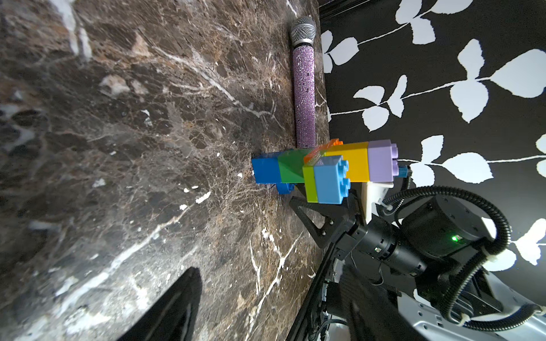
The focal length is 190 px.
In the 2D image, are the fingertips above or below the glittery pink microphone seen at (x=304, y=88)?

The fingertips appear below the glittery pink microphone seen at (x=304, y=88) in the 2D image.

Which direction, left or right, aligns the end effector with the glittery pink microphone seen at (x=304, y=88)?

Right, judging by the image.

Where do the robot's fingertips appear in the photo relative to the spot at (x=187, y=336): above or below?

The robot's fingertips appear above the spot at (x=187, y=336) in the photo.

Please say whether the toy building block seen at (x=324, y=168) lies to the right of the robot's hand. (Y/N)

Y

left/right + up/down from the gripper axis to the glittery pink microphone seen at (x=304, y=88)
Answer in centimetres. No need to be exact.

Move the gripper 7 cm right and 5 cm up.

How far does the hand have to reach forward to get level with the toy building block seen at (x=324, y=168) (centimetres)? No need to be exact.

Looks like 8 cm.

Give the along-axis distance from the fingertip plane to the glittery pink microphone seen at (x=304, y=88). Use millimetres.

Something like 327 mm.

